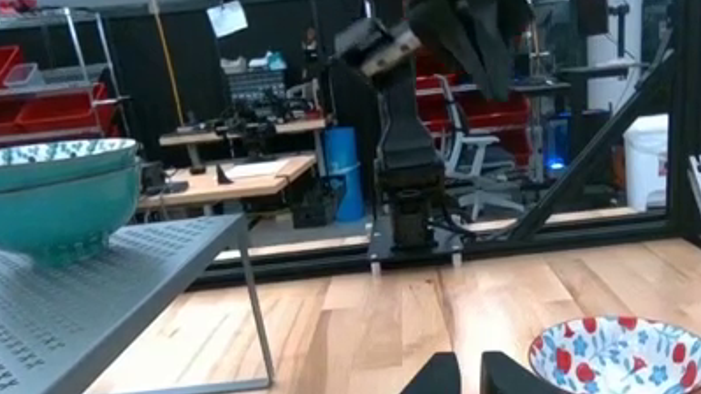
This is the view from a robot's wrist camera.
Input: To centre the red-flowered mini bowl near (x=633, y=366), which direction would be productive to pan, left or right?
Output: right
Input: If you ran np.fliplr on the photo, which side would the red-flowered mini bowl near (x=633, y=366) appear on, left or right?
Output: left
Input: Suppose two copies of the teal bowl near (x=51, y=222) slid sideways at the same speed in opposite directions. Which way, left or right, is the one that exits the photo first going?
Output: left
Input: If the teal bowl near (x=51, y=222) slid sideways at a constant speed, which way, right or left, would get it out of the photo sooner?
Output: left
